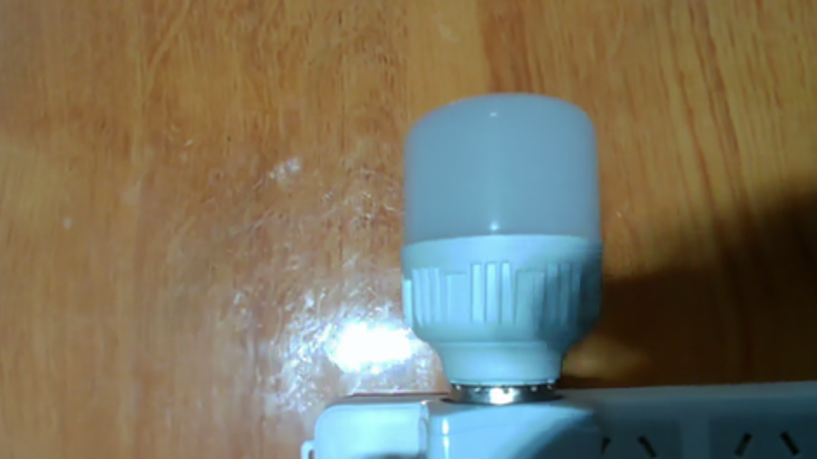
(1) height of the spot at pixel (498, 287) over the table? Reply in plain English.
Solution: Its height is 3.8 inches.
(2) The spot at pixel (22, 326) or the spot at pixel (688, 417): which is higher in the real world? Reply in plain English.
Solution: It's the spot at pixel (688, 417).
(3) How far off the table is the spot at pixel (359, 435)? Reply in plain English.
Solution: Its height is 1.3 inches.
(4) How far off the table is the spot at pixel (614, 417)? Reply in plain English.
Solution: Its height is 1.6 inches.
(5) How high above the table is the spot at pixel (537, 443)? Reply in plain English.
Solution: Its height is 4.0 inches.
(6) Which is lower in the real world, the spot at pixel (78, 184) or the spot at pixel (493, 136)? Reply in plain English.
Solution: It's the spot at pixel (78, 184).
